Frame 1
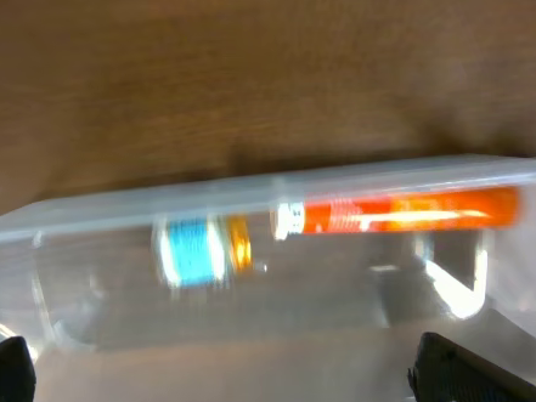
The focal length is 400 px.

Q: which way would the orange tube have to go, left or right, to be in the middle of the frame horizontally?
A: Left.
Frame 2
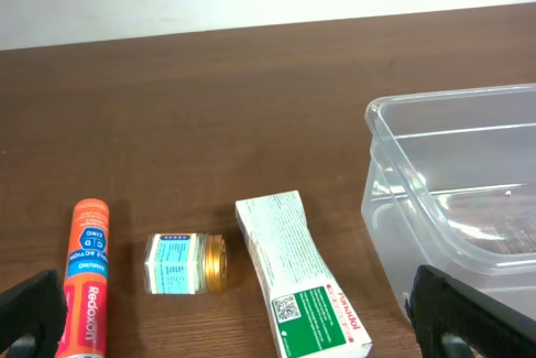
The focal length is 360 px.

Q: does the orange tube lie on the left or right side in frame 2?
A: Left.
